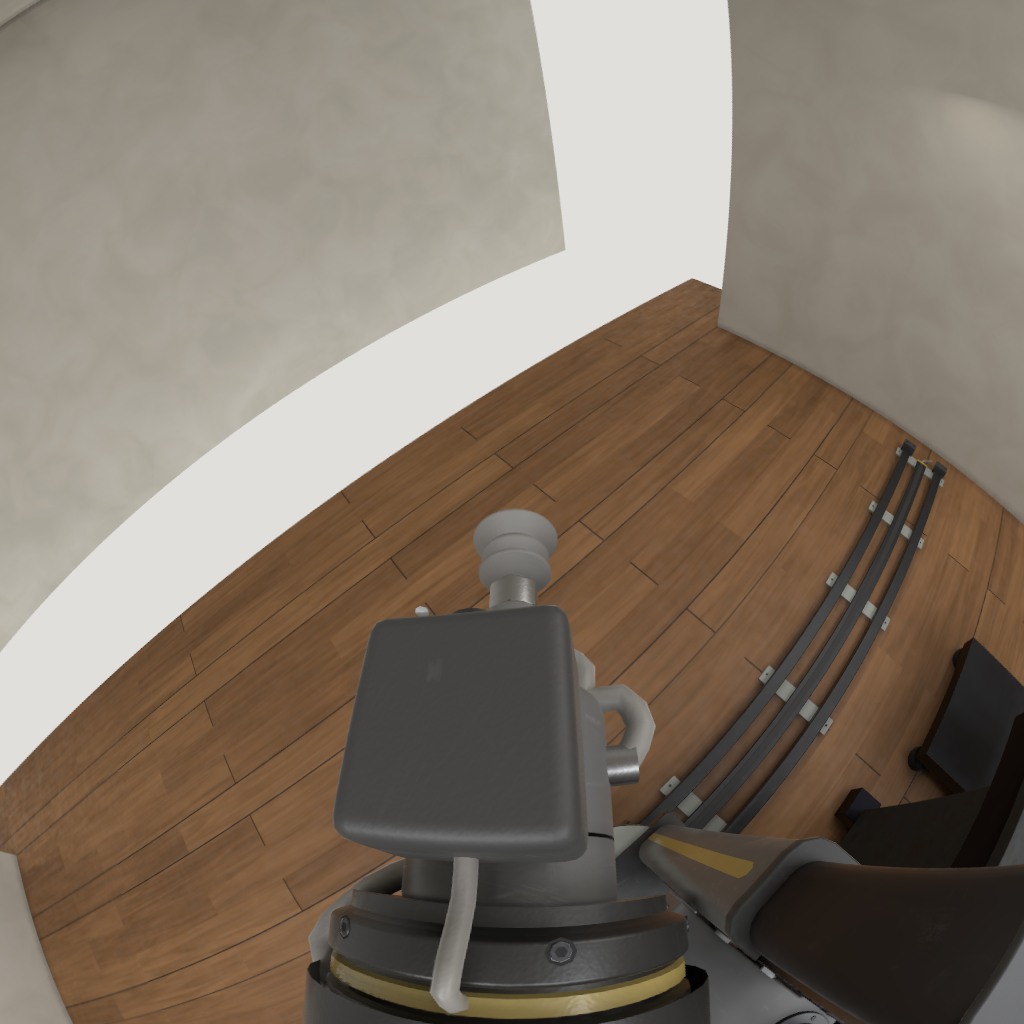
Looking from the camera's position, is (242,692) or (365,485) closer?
(242,692)

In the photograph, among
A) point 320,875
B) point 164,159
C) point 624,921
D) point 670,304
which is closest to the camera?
point 624,921

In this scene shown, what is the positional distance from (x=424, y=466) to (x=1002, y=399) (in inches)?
107.22

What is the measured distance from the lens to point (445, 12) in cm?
152.6

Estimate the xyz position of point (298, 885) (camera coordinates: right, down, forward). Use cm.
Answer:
(-68.1, 119.2, 100.0)

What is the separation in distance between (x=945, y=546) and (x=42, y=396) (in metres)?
4.44

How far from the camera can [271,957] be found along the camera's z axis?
82.3 centimetres

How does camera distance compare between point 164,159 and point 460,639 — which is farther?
point 164,159

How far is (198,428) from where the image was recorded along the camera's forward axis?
2304 millimetres

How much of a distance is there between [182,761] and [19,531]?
198.0 cm

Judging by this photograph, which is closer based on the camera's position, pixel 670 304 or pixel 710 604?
pixel 710 604

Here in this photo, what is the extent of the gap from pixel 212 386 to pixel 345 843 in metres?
2.45

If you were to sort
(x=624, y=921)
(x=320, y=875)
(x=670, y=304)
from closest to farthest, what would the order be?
(x=624, y=921)
(x=320, y=875)
(x=670, y=304)

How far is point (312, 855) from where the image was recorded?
1068mm

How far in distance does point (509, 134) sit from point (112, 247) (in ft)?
8.38

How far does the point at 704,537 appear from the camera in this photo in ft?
5.16

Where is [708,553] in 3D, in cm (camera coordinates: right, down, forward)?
(70.4, 14.9, 153.0)

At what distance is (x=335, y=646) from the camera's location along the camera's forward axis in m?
1.53

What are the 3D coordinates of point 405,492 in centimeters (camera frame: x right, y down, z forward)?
(-45.8, -8.4, 192.9)

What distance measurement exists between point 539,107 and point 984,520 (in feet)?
12.09

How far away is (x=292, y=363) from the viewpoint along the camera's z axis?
2517mm

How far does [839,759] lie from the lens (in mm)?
1006

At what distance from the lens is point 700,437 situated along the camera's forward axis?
1.87m
